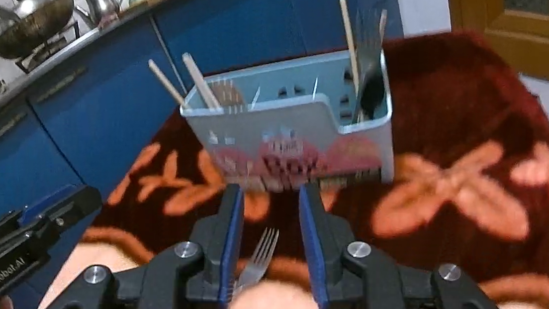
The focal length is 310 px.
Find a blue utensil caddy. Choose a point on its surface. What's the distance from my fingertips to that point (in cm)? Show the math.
Where the fingertips would meet: at (272, 199), depth: about 12.9 cm
Blue utensil caddy: at (292, 134), depth: about 25.7 cm
Ahead = object depth - fingertip depth = 25.7 - 12.9 = 12.8 cm
Right of the fingertips: about 1.8 cm
Down from the fingertips: about -2.0 cm
Distance = sqrt(ahead^2 + right^2 + down^2) = sqrt(12.8^2 + 1.8^2 + (-2.0)^2) = 13.1 cm
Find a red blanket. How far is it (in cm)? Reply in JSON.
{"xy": [488, 192], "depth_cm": 20.8}
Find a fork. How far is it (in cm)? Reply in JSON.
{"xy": [258, 262], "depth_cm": 23.9}
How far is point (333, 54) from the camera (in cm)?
27.6
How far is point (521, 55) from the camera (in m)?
1.056
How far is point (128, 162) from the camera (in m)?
0.753
